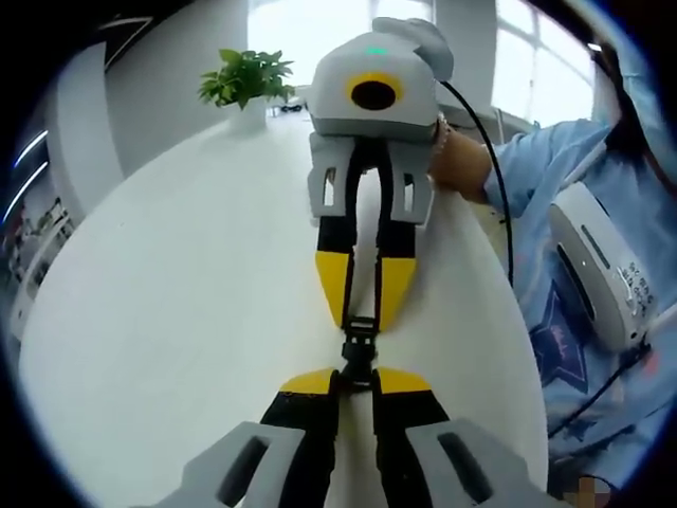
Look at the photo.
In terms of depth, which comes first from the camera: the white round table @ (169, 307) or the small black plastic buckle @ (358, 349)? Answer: small black plastic buckle
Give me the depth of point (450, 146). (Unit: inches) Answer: 9.6
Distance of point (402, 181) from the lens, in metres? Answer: 0.130
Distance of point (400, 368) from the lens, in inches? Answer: 4.9
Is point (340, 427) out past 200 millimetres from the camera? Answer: no
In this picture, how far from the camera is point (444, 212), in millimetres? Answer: 243
